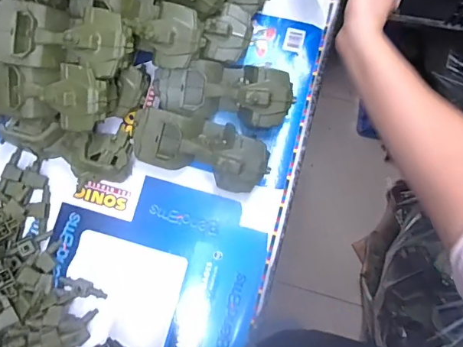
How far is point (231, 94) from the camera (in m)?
0.557
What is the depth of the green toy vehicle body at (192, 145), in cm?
58.1
